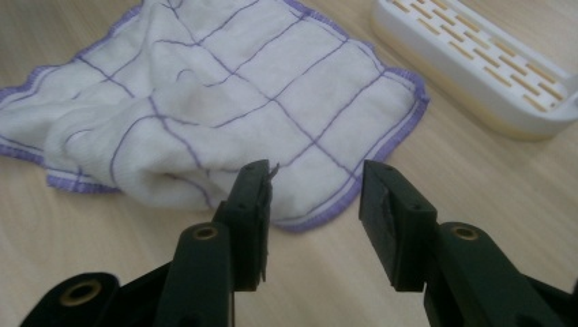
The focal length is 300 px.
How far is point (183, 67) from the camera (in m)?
0.220
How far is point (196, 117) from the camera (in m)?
0.194
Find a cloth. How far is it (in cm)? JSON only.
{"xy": [220, 85], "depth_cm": 21.5}
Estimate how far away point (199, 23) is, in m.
0.243
